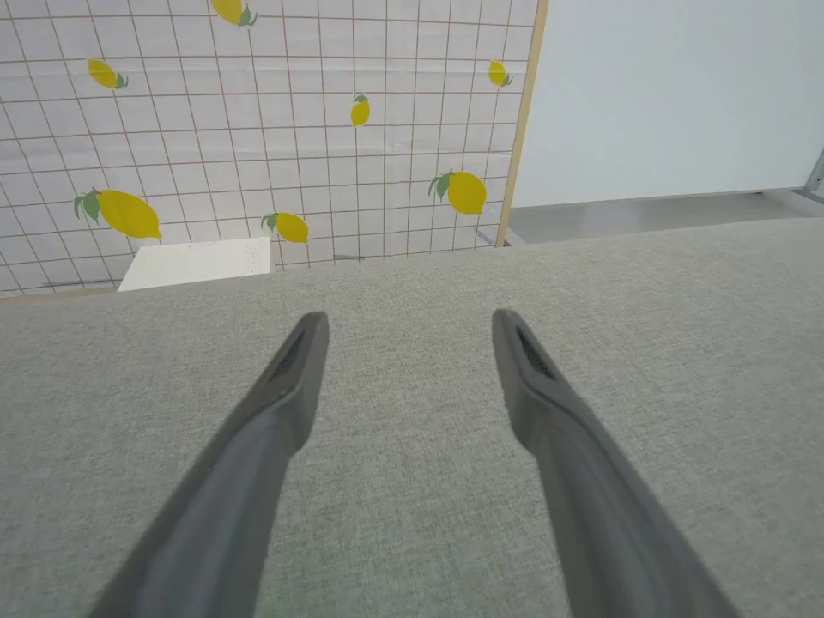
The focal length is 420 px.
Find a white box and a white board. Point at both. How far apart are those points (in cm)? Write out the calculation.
White box: pixel (198, 261), depth ≈ 69.5 cm
White board: pixel (689, 93), depth ≈ 101.9 cm
Difference across the image ≈ 115.4 cm
Depth difference = 101.9 − 69.5 = 32.4 cm
Distance = √(difference across the image² + depth difference²) = √(115.4² + 32.4²) = 119.9 cm
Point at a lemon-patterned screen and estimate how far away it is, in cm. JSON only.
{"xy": [147, 128], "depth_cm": 62.1}
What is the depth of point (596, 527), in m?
0.059
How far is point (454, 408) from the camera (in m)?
0.175
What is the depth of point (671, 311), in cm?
23.9
